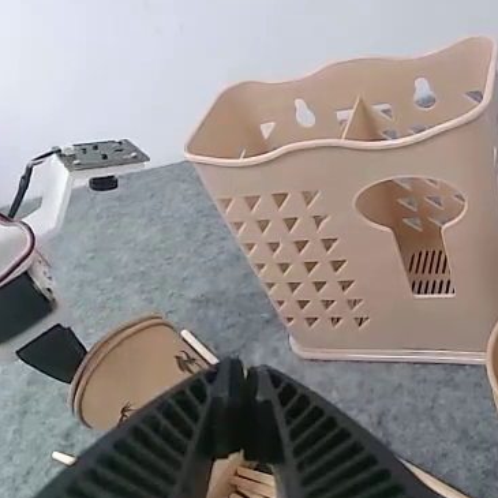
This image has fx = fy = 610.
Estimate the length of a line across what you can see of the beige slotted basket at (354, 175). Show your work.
Physical size ≈ 16.8 cm
Opposite edges: (337, 65), (371, 359)
Apparent size = √((371 − 337)² + (359 − 65)²) = 296 px
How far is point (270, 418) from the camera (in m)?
0.12
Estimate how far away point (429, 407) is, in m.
0.34
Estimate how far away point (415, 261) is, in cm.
37.1
